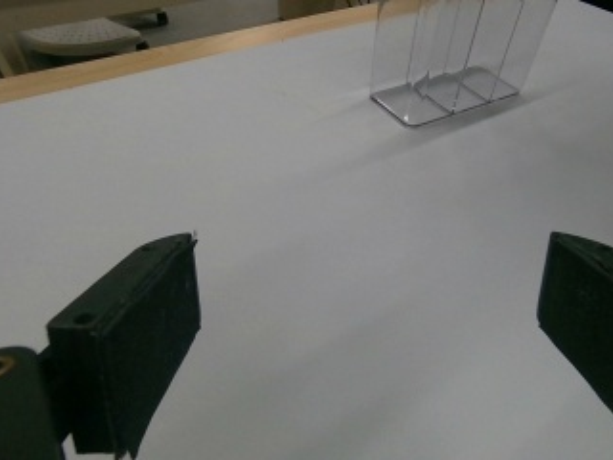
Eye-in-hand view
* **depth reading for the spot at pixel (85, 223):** 24.3 cm
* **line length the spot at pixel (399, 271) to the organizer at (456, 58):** 16.4 cm
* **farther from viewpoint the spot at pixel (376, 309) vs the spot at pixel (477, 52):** the spot at pixel (477, 52)
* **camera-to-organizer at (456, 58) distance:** 28.1 cm
